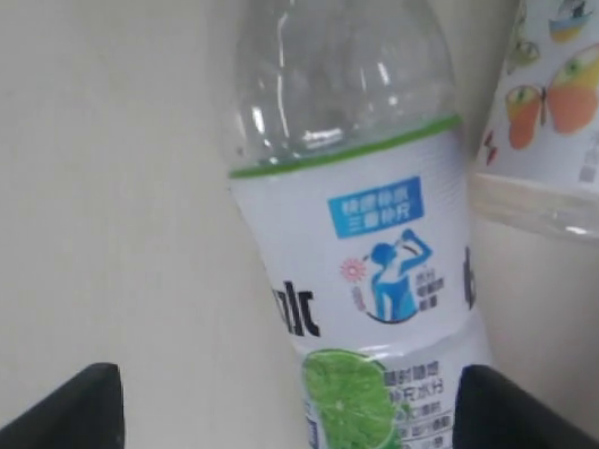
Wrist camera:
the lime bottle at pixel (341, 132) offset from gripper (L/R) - 1.9 cm to the right
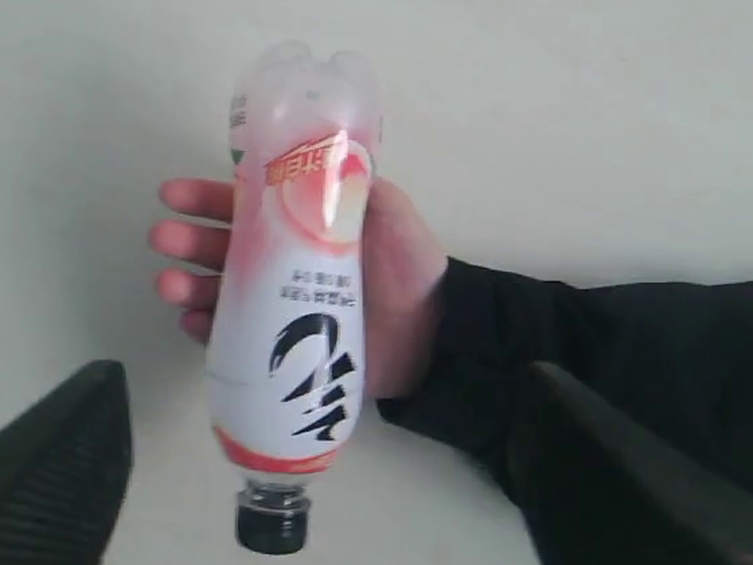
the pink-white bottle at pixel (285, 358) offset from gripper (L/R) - 1.1 cm to the left
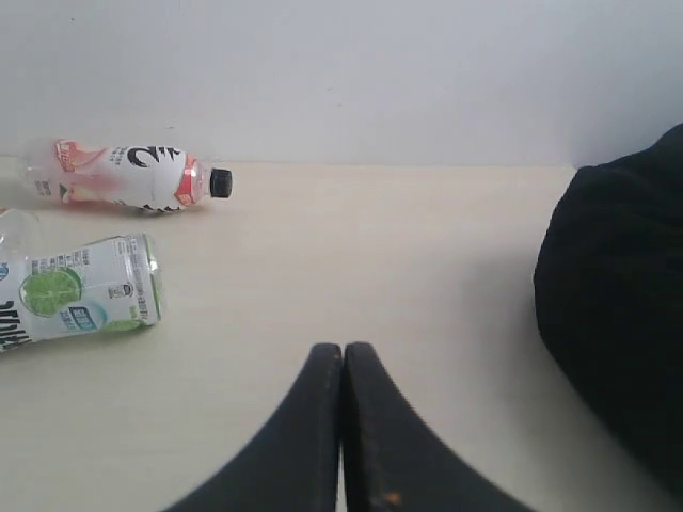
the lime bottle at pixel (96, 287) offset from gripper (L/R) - 16.0 cm to the left
